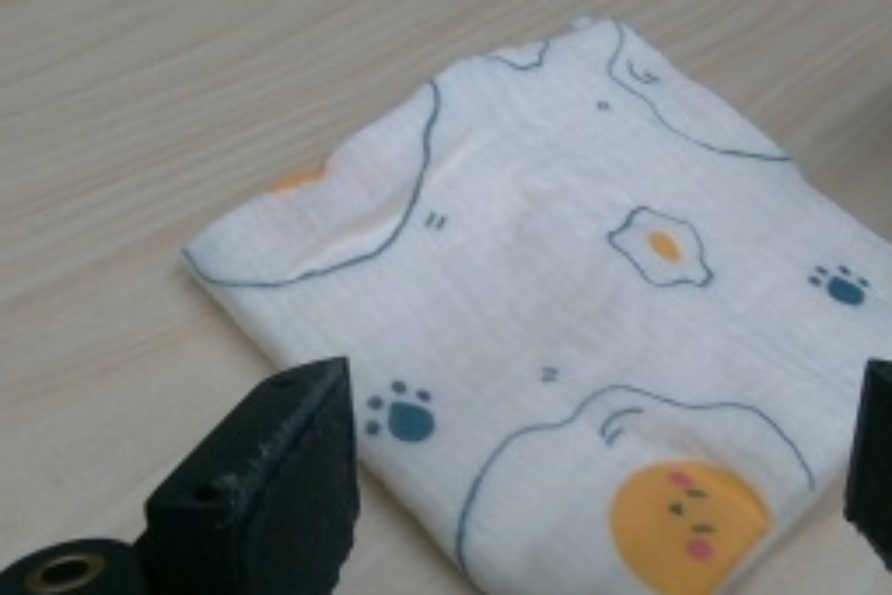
To fit around the cloth seen at x=606, y=306, the fingers should spread fourteen centimetres.
In camera coordinates, the cloth seen at x=606, y=306 has a depth of eighteen centimetres.
